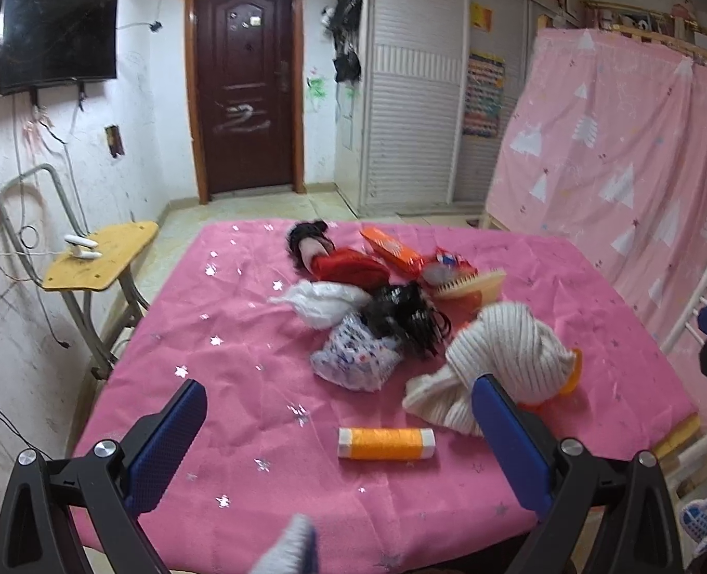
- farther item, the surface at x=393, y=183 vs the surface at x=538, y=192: The surface at x=393, y=183.
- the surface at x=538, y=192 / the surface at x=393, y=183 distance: 1.05 m.
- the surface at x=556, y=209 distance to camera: 1.35 m.
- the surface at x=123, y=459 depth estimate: 0.06 m.
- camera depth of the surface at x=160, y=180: 2.11 m.
